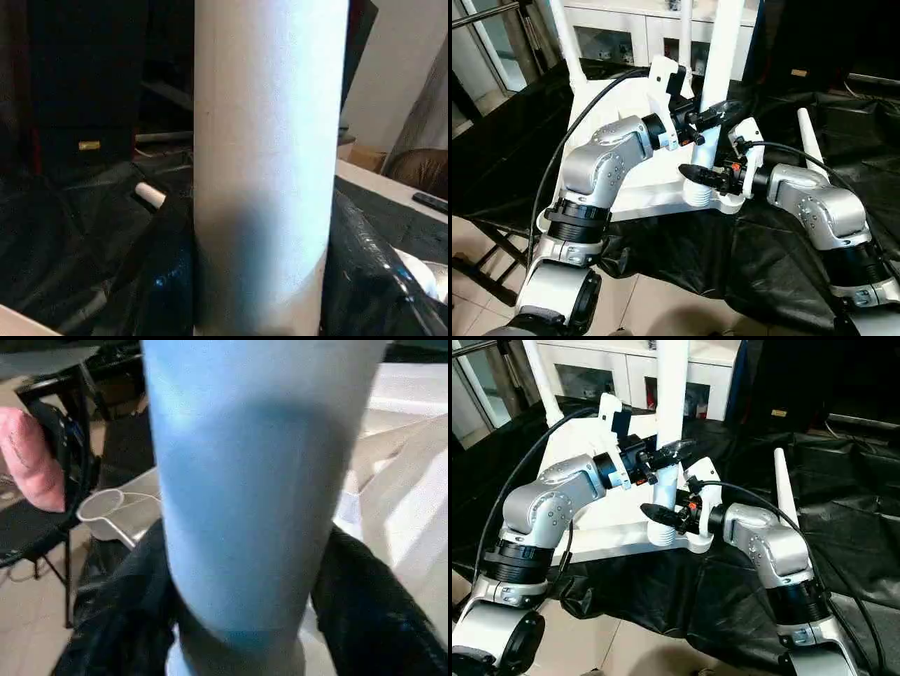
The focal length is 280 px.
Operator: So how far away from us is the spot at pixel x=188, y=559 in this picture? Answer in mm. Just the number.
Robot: 67
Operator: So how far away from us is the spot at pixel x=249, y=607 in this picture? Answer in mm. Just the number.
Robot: 70
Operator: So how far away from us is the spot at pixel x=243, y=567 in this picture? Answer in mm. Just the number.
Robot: 63
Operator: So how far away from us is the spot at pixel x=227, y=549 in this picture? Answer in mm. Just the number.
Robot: 61
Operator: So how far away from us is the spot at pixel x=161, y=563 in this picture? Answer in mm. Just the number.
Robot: 74
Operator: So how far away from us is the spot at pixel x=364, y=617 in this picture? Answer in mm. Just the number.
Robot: 64
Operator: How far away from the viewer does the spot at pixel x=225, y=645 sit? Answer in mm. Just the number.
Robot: 78
